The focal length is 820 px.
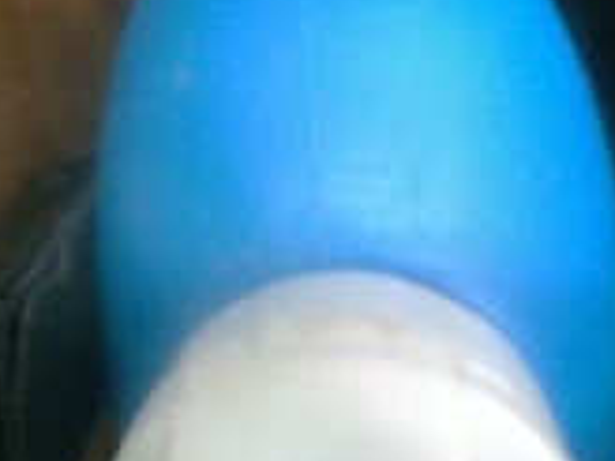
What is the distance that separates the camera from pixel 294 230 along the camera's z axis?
69 mm

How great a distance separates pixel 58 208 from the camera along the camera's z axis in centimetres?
7.9

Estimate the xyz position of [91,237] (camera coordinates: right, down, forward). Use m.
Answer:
(-0.021, 0.001, 0.080)

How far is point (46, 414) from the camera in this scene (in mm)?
73

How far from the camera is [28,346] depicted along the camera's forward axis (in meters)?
0.068

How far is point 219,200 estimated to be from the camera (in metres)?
0.072

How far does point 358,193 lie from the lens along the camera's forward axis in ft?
0.227

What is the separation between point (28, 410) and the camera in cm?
6.9

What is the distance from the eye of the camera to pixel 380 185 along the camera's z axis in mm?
69

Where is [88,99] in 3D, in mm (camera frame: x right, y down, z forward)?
(-29, -17, 107)

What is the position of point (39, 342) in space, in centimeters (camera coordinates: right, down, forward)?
(-2.3, 0.9, 7.0)

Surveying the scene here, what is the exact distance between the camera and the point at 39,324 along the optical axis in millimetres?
70
